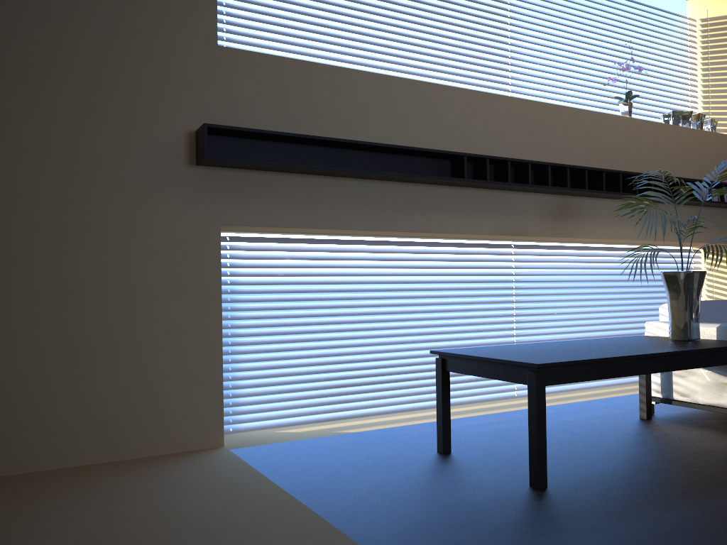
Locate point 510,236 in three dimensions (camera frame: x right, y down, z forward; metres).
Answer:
(1.22, -0.43, 5.19)

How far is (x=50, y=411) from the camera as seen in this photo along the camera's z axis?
350cm

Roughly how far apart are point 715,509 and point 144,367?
3039 mm

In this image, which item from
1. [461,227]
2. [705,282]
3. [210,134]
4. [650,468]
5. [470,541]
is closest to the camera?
[470,541]

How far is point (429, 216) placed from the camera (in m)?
4.74

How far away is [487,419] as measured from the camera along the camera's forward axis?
4673 mm

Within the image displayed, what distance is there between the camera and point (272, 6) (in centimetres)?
453

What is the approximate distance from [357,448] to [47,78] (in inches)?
110

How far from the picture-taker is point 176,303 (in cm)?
384

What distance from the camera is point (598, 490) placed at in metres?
2.97

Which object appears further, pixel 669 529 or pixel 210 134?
pixel 210 134

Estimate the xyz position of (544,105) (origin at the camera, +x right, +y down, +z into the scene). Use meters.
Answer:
(1.53, -1.55, 5.31)

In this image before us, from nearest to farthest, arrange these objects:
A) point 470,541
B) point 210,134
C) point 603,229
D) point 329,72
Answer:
1. point 470,541
2. point 210,134
3. point 329,72
4. point 603,229

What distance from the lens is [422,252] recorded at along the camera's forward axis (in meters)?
5.11

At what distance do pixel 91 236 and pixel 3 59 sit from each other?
1044mm

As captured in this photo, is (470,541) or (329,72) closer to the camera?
(470,541)

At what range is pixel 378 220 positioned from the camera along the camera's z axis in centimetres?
453

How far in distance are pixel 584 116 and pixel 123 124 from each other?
387cm

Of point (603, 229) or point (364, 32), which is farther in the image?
point (603, 229)

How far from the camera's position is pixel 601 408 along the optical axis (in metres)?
5.01

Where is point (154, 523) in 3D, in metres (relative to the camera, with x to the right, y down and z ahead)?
(-0.88, 0.98, 2.64)

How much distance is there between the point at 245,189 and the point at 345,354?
1.48 m

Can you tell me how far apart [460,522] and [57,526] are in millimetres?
1673
